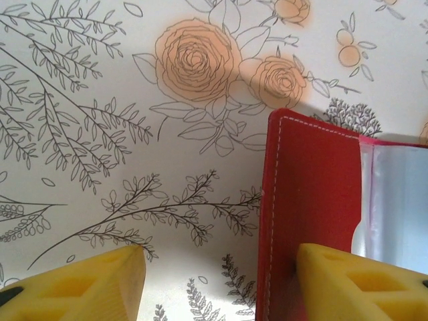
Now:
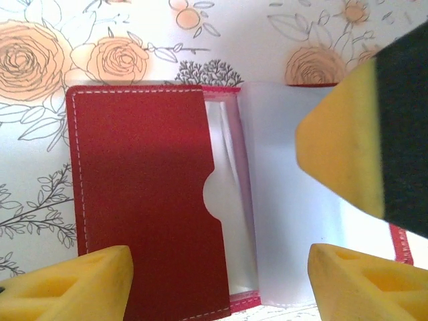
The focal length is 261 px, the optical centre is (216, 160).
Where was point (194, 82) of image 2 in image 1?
[339, 122]
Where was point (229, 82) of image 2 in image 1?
[368, 129]
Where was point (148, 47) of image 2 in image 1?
[307, 76]
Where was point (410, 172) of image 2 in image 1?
out of view
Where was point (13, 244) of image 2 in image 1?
[154, 230]
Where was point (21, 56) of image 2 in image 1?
[197, 56]
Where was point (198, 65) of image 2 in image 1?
[347, 105]
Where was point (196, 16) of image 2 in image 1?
[357, 55]
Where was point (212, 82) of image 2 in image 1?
[354, 126]
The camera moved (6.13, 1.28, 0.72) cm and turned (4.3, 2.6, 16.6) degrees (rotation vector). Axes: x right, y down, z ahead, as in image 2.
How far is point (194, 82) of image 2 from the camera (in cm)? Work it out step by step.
In image 1: (339, 122)
Lens distortion: small
With the camera's turn undone = (339, 122) rotated by (-4.3, -2.6, -16.6) degrees = (311, 111)
Parallax in x = 311 - 194 = 117 px
Pixels from centre = 311 - 216 = 95 px
Depth = (focal length × move right - pixels from centre × move ahead) / parallax = (261 × 6.13 - 95 × 0.72) / 117 = (1599.93 - 68.4) / 117 = 1531.53 / 117 = 13.1 cm
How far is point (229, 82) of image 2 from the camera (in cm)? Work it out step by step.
In image 1: (368, 129)
Lens distortion: small
With the camera's turn undone = (368, 129) rotated by (-4.3, -2.6, -16.6) degrees = (339, 110)
Parallax in x = 339 - 229 = 110 px
Pixels from centre = 339 - 216 = 123 px
Depth = (focal length × move right - pixels from centre × move ahead) / parallax = (261 × 6.13 - 123 × 0.72) / 110 = (1599.93 - 88.56) / 110 = 1511.37 / 110 = 13.7 cm
